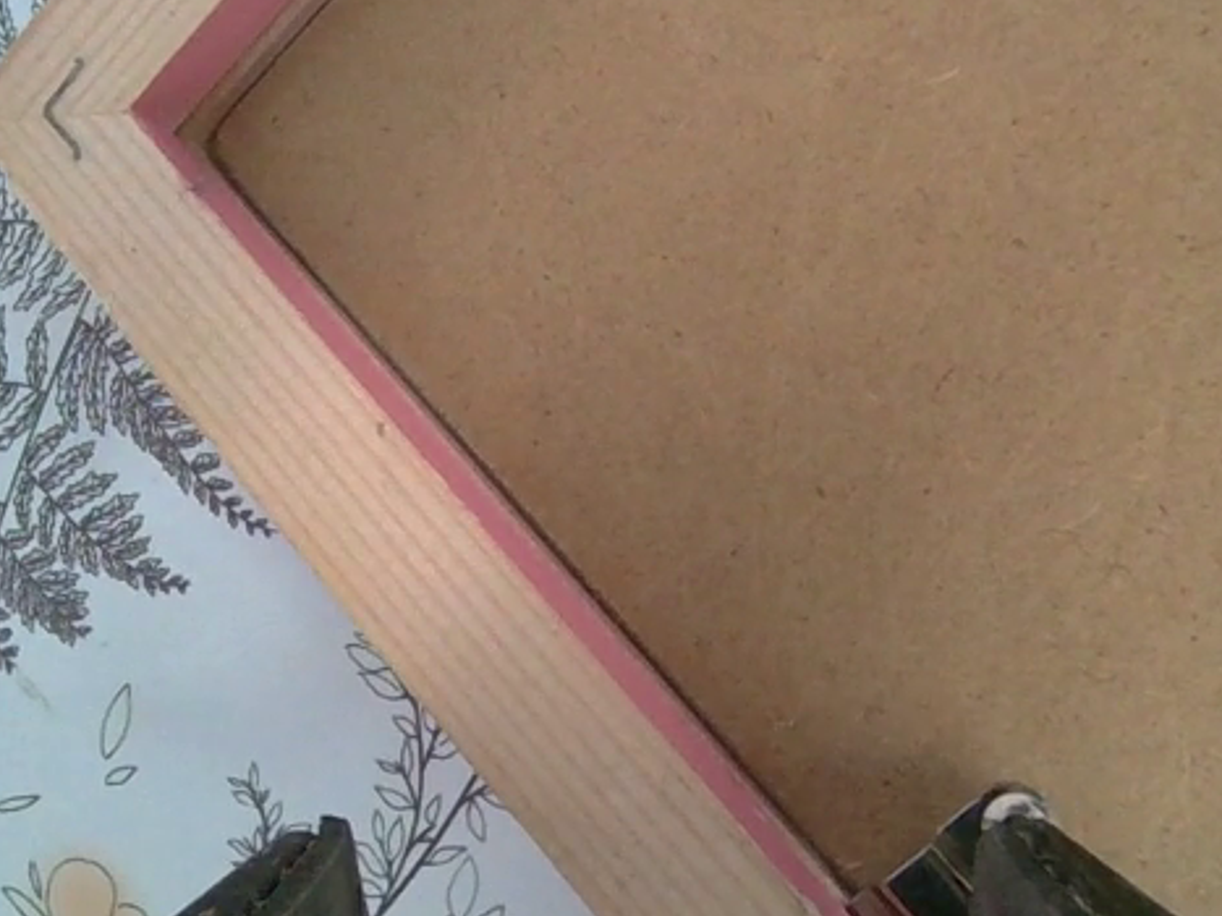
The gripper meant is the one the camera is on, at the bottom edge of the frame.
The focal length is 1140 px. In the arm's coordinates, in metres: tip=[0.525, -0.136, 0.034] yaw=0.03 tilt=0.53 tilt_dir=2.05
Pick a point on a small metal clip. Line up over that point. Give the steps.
Small metal clip: pixel (927, 893)
Going straight down, the gripper lands at: (666, 883)
Gap right in the picture ~ 0.022 m
Gap up in the picture ~ -0.003 m
Picture right, in the arm's axes = (cos(yaw), sin(yaw)) = (cos(0.03), sin(0.03)) = (1.000, 0.030)
Picture up, in the arm's axes = (-sin(yaw), cos(yaw)) = (-0.030, 1.000)
Move = gap right * picture right + gap up * picture up = 0.022 * (1.000, 0.030) + (-0.003) * (-0.030, 1.000) = (0.022, -0.002) m
New position = tip + move = (0.525, -0.136) + (0.022, -0.002) = (0.547, -0.138) m
Distance to move = sqrt(0.022**2 + (-0.002)**2) = 0.022 m
Lined up already (within 0.02 m)? 0.022 >= 0.02, so no
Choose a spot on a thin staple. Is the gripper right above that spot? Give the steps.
Thin staple: pixel (61, 108)
Going straight down, the gripper lands at: (666, 883)
Gap right in the picture ~ -0.061 m
Gap up in the picture ~ 0.073 m
Picture right, in the arm's axes = (cos(yaw), sin(yaw)) = (cos(0.03), sin(0.03)) = (1.000, 0.030)
Picture up, in the arm's axes = (-sin(yaw), cos(yaw)) = (-0.030, 1.000)
Move = gap right * picture right + gap up * picture up = -0.061 * (1.000, 0.030) + 0.073 * (-0.030, 1.000) = (-0.063, 0.071) m
New position = tip + move = (0.525, -0.136) + (-0.063, 0.071) = (0.462, -0.065) m
Distance to move = sqrt((-0.063)**2 + 0.071**2) = 0.095 m
Lined up (within 0.02 m)? 0.095 >= 0.02, so no
